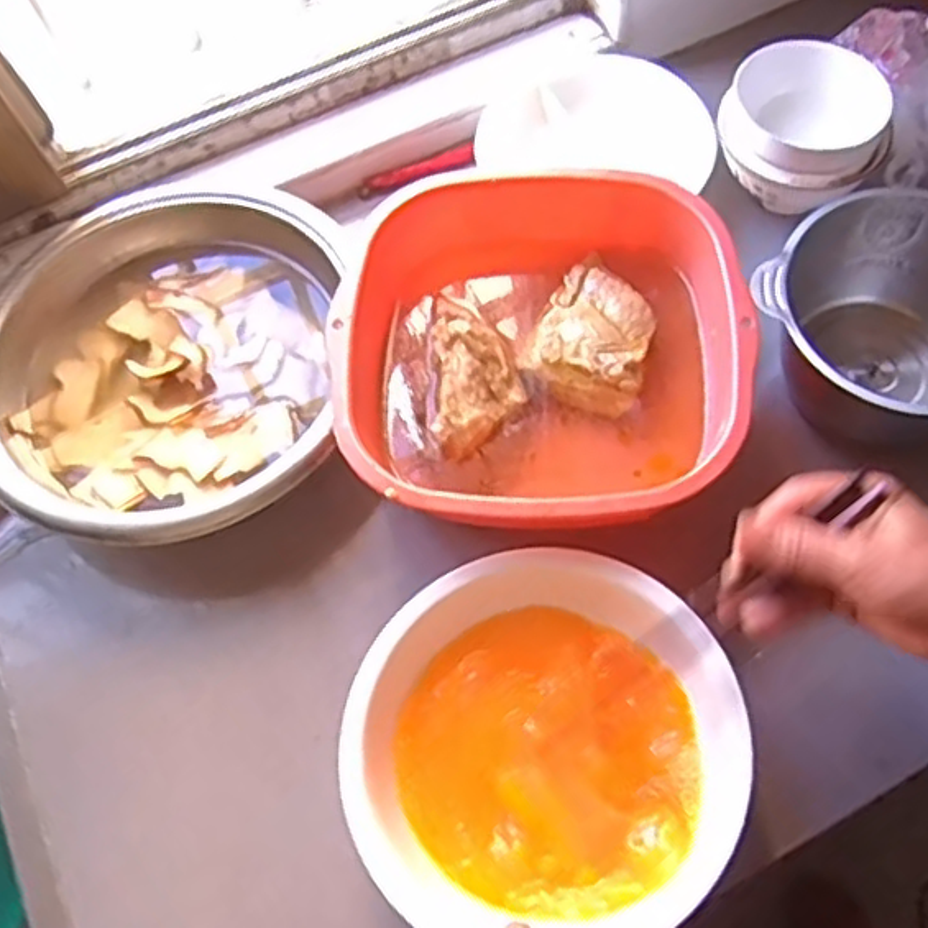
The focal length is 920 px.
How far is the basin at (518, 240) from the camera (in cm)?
62.2
